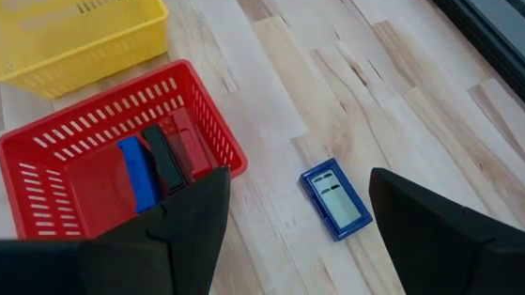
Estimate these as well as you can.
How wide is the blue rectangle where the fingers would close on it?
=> 36 mm
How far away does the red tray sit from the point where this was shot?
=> 237 mm
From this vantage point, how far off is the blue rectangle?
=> 260 mm
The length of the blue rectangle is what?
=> 61 mm
